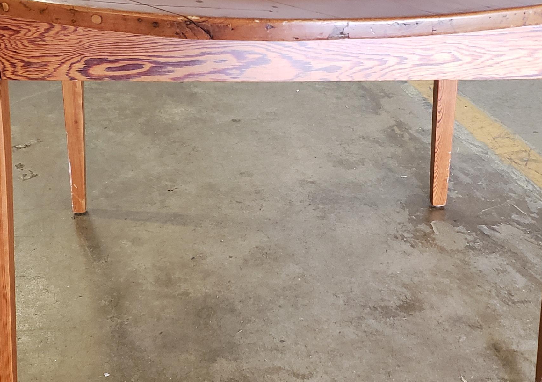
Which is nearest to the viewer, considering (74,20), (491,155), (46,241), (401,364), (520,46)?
(74,20)

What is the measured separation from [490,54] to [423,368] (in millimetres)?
834

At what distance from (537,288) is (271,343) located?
0.70 m

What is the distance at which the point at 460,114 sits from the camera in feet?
9.58

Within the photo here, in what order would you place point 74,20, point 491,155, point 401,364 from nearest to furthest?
point 74,20 < point 401,364 < point 491,155

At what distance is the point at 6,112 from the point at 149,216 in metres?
1.06

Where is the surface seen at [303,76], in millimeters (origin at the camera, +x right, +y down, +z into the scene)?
(45, -158, 1107)

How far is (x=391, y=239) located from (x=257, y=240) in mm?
364

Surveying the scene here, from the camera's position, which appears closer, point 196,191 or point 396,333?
point 396,333

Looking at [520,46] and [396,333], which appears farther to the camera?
[396,333]

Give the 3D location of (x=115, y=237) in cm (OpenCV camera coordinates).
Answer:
(-42, 12, 217)

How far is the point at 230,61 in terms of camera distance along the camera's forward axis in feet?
3.59

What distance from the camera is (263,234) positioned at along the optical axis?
86.4 inches

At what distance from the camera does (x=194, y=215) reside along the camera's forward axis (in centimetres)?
227

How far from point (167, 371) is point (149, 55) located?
0.86 meters

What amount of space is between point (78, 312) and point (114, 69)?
0.93 m

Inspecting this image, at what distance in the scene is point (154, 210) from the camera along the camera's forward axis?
228 centimetres

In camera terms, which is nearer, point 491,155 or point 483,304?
point 483,304

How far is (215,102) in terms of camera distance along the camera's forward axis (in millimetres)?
2944

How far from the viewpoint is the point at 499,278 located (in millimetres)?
2042

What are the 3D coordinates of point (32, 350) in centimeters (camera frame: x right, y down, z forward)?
(-52, 35, 179)

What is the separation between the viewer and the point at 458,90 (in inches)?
128

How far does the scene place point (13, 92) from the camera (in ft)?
9.73
